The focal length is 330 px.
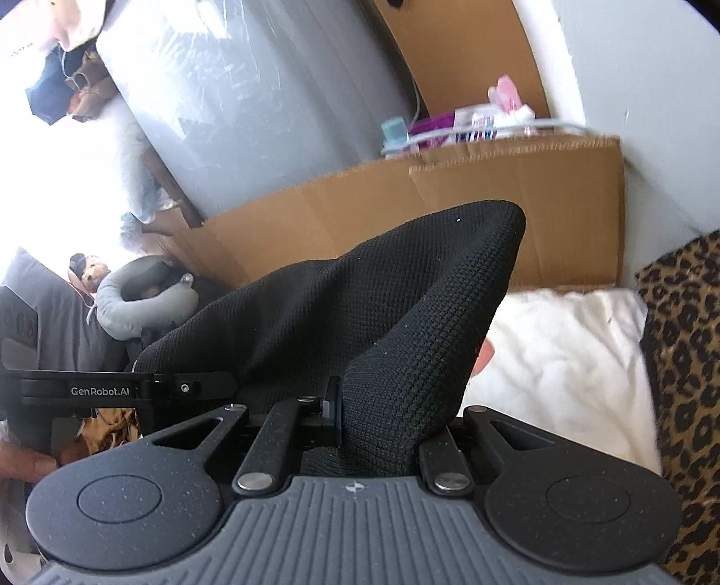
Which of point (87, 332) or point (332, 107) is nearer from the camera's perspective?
point (332, 107)

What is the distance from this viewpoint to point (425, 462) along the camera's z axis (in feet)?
0.209

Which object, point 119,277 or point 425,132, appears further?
point 119,277

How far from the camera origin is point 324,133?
42.8cm

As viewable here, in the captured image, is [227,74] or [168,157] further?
[168,157]

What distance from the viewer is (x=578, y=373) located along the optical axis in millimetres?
275

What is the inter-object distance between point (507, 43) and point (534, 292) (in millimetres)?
423

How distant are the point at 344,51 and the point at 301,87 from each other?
0.498 ft

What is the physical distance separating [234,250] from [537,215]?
0.585 meters

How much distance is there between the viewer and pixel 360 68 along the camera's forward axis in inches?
18.86

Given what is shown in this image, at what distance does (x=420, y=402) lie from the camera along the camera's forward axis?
0.257 ft

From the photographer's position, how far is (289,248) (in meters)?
0.591

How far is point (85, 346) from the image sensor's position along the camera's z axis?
57.7 centimetres

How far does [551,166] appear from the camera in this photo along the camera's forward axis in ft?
0.802

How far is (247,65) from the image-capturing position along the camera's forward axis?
35.3 centimetres

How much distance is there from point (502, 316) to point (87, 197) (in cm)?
82.3

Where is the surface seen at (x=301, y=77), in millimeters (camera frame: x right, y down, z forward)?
(-74, -316, 380)

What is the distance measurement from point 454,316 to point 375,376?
28 millimetres

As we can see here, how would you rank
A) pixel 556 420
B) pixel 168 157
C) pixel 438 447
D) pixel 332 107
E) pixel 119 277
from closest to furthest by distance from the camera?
pixel 438 447, pixel 556 420, pixel 332 107, pixel 168 157, pixel 119 277

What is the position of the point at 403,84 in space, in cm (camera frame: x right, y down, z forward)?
(10.0, -45.1, 56.6)

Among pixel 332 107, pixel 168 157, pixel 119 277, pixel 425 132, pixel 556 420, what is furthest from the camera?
pixel 119 277

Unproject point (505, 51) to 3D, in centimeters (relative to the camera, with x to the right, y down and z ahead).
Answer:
(25.3, -42.8, 39.4)

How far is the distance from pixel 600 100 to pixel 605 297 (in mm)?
225
